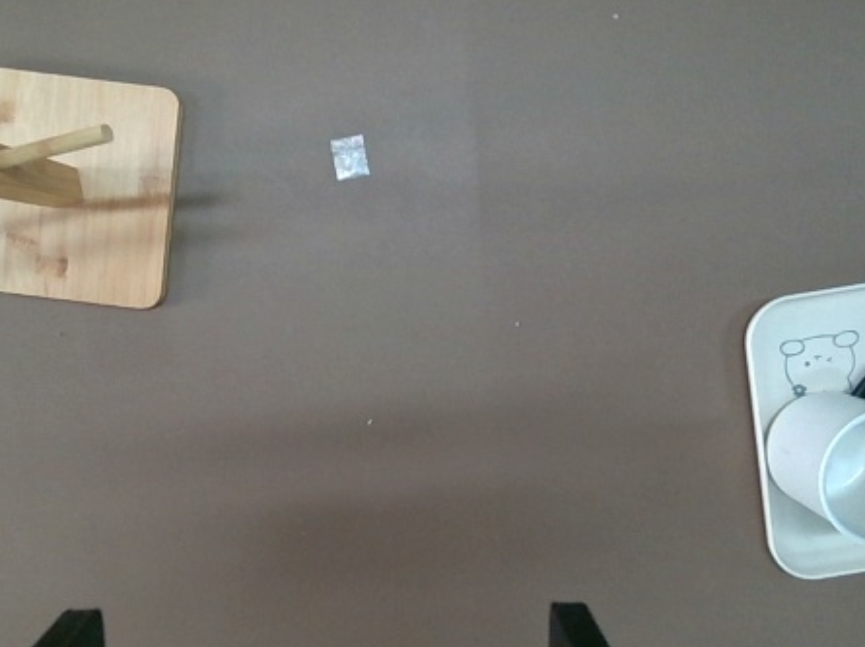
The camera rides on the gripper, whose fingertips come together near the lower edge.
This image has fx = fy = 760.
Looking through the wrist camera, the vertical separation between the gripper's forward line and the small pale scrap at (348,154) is 16.2 cm up.
